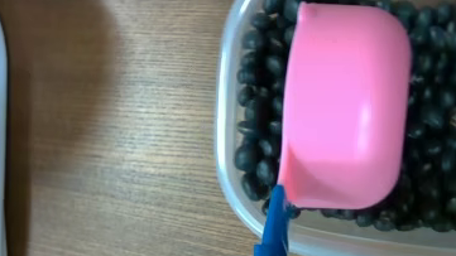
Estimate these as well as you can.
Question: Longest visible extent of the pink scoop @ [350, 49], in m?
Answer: approximately 0.065 m

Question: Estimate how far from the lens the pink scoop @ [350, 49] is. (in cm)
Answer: approximately 12.6 cm

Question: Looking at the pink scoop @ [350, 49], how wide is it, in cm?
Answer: approximately 4.0 cm

